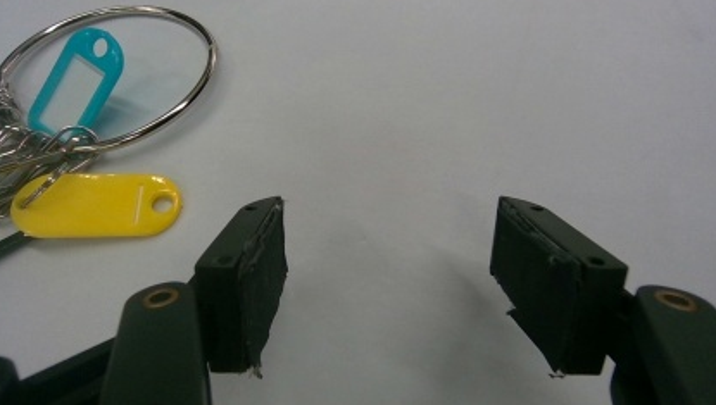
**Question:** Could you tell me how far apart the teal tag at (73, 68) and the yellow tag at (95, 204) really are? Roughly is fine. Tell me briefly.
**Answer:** Best guess: 0.06 meters.

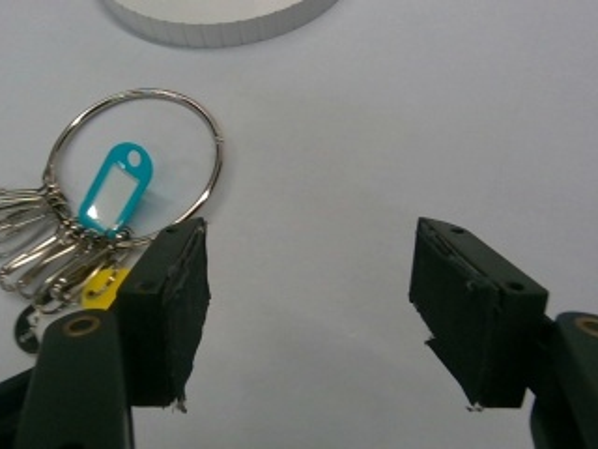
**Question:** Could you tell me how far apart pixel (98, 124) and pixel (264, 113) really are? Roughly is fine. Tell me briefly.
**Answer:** Best guess: 0.09 meters.

